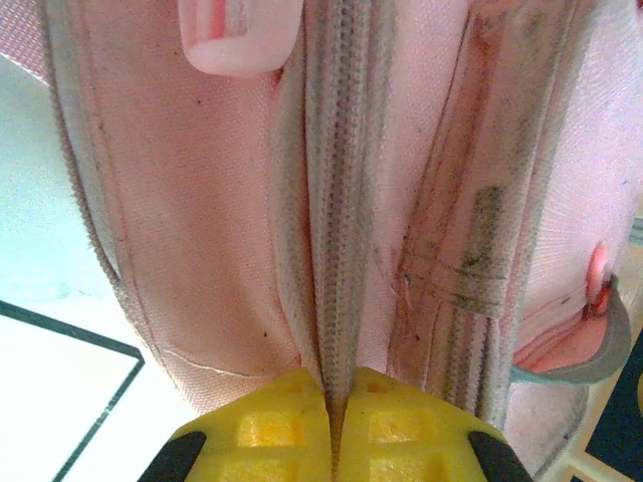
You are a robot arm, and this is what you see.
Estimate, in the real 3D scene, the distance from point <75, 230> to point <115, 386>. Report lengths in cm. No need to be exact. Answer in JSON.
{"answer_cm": 6}
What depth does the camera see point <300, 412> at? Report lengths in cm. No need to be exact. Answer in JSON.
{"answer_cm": 7}
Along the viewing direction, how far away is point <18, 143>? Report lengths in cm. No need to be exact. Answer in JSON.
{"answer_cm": 10}
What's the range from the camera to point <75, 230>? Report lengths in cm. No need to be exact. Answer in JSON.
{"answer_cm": 12}
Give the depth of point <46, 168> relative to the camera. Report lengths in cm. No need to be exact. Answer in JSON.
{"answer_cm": 11}
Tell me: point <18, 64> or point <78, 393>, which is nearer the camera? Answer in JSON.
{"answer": "point <18, 64>"}
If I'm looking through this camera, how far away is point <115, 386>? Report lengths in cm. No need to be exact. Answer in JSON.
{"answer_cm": 15}
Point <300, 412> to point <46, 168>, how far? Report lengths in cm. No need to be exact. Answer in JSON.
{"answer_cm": 10}
